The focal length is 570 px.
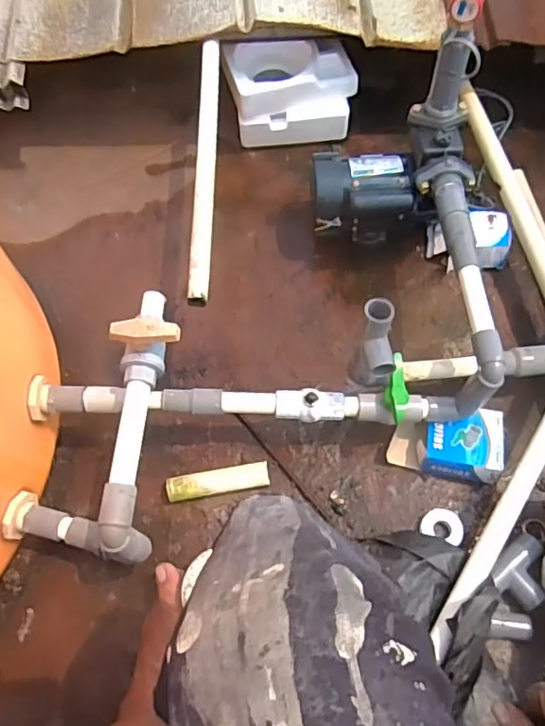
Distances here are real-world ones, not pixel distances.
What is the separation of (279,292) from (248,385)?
0.17 metres

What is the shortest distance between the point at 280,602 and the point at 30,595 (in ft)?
1.98

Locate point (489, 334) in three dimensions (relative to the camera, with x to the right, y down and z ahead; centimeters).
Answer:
(25.8, -3.4, 67.1)

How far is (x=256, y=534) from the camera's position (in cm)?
29.0

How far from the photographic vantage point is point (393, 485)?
2.523 feet

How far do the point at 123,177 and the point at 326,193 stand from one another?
1.414 ft

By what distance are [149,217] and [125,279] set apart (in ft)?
0.45

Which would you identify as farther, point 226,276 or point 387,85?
point 387,85

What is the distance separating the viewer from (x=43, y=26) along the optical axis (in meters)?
0.96

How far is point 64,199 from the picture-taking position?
1.06m

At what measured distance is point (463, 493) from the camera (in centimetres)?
76.1

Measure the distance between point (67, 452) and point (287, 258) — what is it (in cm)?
46.0

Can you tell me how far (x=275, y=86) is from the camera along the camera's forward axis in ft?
3.21

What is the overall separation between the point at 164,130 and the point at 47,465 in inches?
28.97

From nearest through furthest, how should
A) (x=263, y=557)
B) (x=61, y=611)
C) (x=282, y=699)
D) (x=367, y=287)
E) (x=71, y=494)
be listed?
1. (x=282, y=699)
2. (x=263, y=557)
3. (x=61, y=611)
4. (x=71, y=494)
5. (x=367, y=287)

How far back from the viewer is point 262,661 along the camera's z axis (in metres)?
0.23

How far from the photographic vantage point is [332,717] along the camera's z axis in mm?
226

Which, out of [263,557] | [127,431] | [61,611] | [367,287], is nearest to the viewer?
[263,557]

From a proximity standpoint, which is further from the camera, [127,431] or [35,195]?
[35,195]

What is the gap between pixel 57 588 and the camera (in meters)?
0.72

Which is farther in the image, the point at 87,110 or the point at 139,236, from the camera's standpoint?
the point at 87,110

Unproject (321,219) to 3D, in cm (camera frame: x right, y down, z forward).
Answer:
(7.1, -20.8, 82.3)

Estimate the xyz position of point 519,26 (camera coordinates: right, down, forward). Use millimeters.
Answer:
(412, -559, 946)
